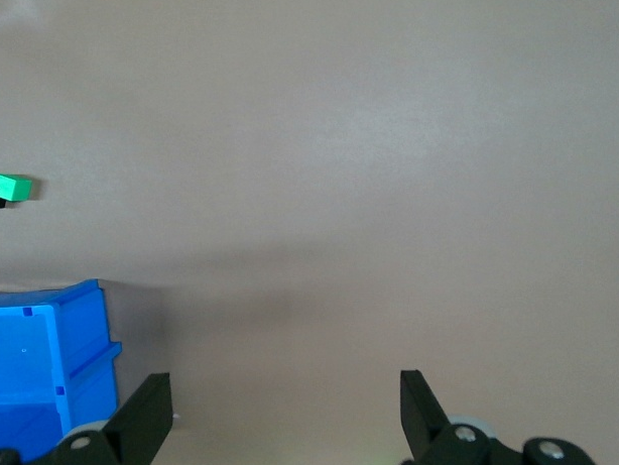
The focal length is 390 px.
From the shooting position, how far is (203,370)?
686mm

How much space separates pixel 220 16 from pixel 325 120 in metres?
0.228

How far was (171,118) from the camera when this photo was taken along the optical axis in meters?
0.632

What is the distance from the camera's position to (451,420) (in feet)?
2.191

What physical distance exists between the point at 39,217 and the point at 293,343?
19.23 inches

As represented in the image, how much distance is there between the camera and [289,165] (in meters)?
0.630

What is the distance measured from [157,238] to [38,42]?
365 millimetres

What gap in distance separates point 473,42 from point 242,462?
808 millimetres

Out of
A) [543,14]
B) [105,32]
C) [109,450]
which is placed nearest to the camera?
[109,450]

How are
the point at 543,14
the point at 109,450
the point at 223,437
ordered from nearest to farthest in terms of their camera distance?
the point at 109,450 → the point at 543,14 → the point at 223,437

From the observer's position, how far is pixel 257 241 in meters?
0.650

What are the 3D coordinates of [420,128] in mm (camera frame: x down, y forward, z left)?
(-162, 609, -174)

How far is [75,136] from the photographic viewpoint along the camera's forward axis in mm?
646

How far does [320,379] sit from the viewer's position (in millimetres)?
675

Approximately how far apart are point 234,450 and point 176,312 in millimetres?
276

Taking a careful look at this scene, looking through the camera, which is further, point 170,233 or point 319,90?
point 170,233

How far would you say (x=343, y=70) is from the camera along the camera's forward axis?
605 millimetres

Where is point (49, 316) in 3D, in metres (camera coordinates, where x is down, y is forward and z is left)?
(0.115, 0.532, 0.357)

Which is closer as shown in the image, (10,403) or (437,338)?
(437,338)

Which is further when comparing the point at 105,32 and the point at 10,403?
the point at 10,403

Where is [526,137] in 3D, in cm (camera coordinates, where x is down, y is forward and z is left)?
(-14.7, 60.1, -33.7)

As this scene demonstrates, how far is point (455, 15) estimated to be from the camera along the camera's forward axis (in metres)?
0.585

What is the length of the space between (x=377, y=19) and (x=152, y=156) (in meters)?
0.416
